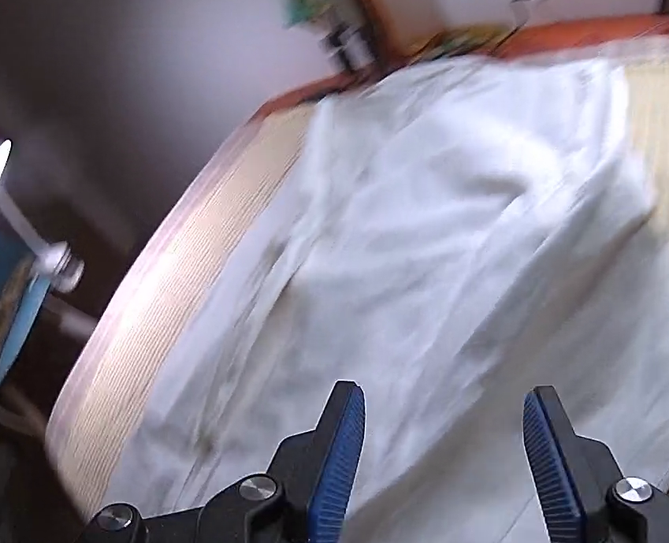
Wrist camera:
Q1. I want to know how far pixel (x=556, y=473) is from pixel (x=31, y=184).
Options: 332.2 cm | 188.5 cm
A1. 188.5 cm

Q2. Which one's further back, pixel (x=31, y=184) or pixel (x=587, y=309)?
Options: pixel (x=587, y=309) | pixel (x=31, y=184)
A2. pixel (x=31, y=184)

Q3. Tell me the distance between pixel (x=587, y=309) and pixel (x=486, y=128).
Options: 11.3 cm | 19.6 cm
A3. 19.6 cm

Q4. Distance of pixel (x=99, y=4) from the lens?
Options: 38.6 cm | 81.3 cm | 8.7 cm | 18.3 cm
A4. 81.3 cm

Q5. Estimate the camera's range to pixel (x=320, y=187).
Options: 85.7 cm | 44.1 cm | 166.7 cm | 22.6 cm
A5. 44.1 cm

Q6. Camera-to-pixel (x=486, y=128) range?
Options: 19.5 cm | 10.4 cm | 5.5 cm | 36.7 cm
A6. 36.7 cm

